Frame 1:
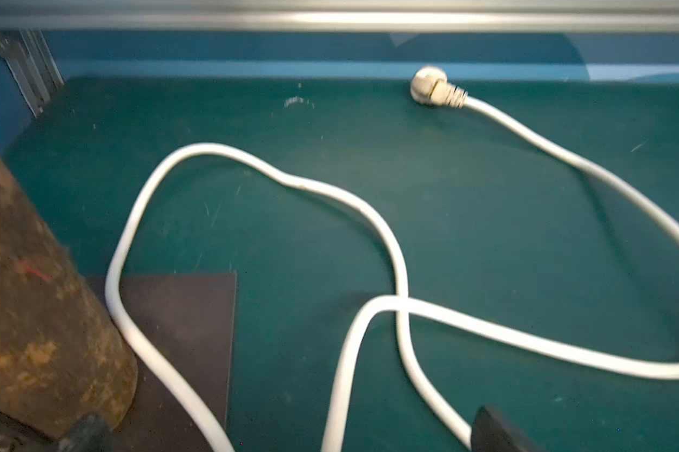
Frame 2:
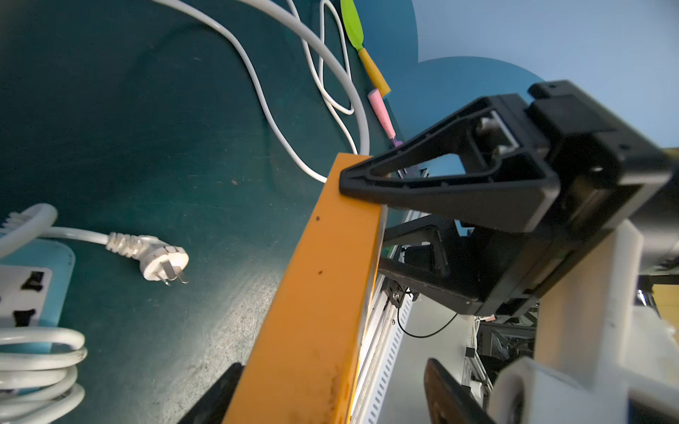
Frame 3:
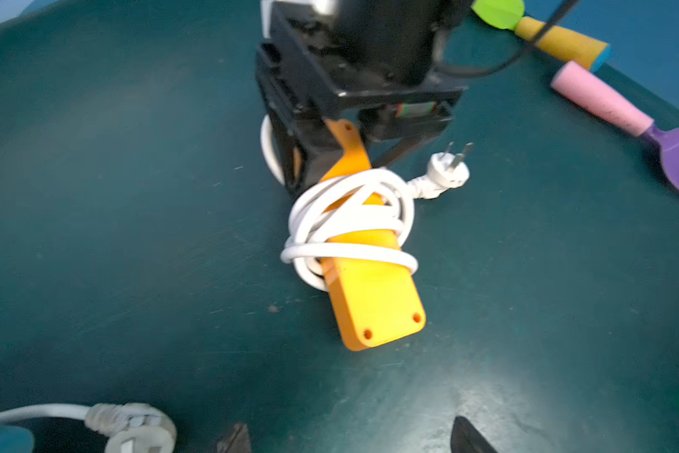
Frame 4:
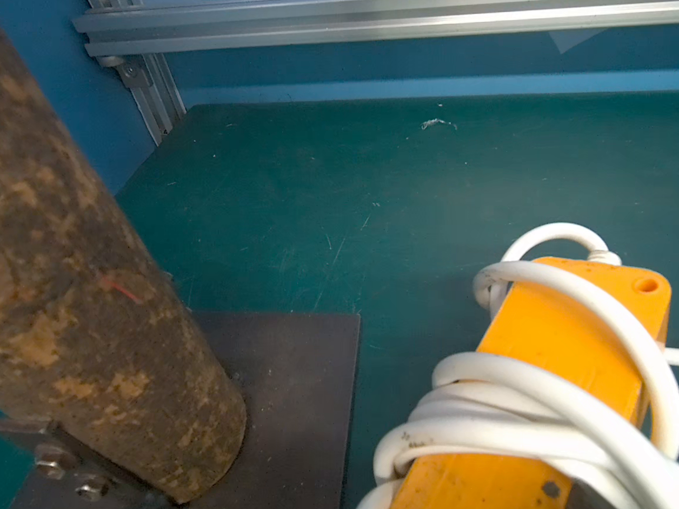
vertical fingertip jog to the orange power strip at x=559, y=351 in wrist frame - Up 18mm
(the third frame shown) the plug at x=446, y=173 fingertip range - 197mm
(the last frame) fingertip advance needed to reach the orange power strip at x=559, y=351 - 26mm
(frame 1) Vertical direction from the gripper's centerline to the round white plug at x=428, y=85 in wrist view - Up
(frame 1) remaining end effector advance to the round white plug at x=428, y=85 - 283mm
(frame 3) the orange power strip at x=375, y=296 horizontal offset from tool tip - Right 18mm
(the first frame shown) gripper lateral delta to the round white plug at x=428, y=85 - Right 129mm
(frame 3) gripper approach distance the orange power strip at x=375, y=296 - 86mm
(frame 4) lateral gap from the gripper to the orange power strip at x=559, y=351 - Right 54mm
